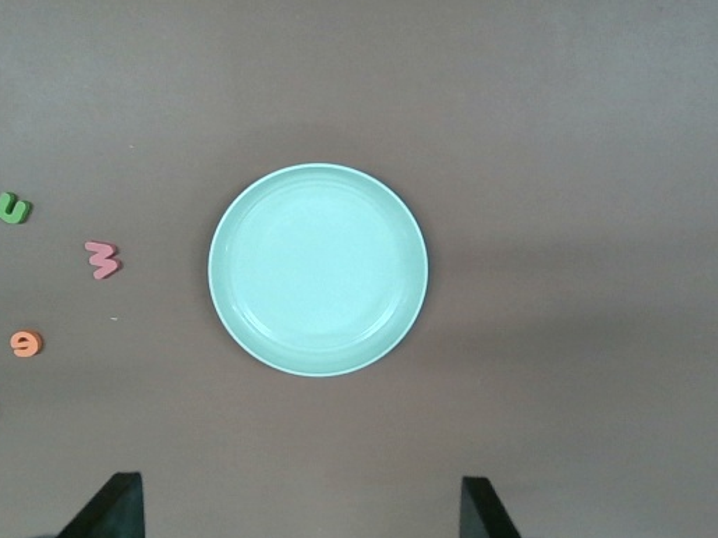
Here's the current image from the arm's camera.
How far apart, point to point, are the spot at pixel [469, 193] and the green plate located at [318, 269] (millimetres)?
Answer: It comes to 158 millimetres.
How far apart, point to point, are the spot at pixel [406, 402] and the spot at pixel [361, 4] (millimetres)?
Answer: It comes to 374 millimetres.
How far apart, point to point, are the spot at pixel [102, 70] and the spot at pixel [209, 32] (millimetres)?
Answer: It comes to 98 millimetres.
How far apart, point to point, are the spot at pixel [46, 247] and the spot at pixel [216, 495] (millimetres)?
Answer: It comes to 305 millimetres.
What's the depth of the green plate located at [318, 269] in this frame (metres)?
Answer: Maybe 0.51 metres.
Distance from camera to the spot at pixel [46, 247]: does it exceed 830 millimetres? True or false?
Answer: false
